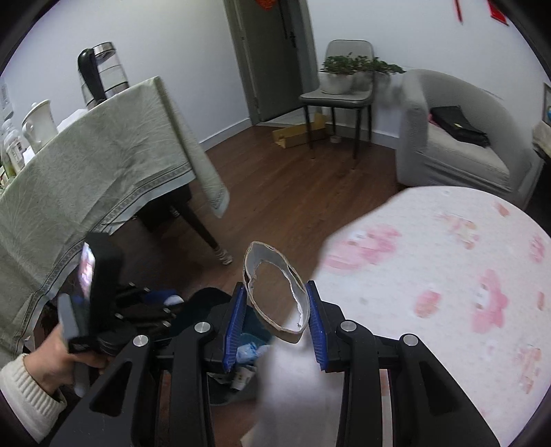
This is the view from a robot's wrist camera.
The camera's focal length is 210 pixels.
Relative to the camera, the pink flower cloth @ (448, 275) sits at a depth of 13.6 centimeters.
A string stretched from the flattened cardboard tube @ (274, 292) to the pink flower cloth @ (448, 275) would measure 64.4 centimeters.
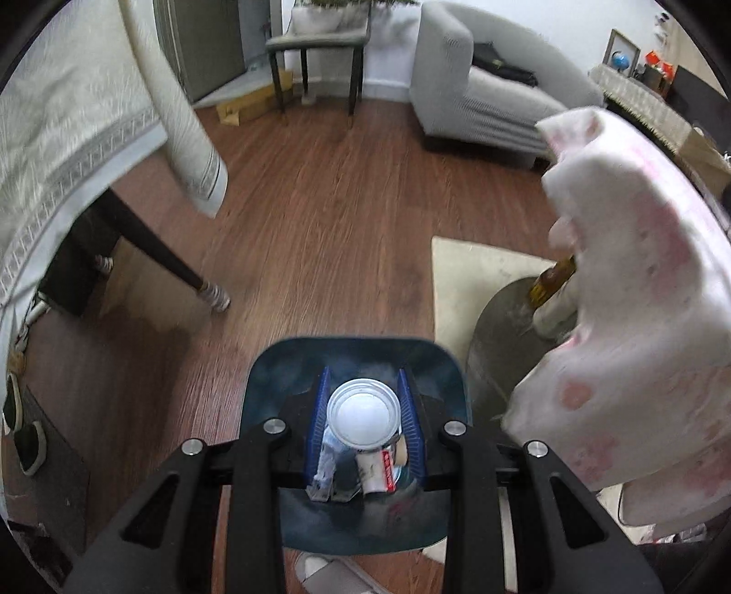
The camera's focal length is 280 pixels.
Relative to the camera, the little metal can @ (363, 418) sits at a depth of 11.4 centimeters.
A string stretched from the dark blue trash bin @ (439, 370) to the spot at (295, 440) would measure 25.5 centimeters.
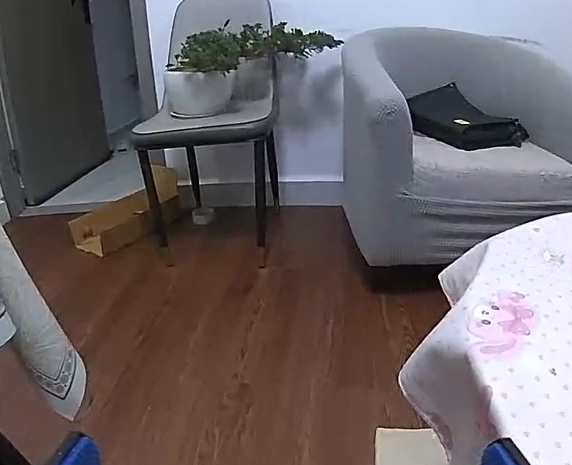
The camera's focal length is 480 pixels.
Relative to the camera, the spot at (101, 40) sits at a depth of 262.4 centimeters.
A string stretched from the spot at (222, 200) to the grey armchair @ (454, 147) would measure 96.3 centimeters.
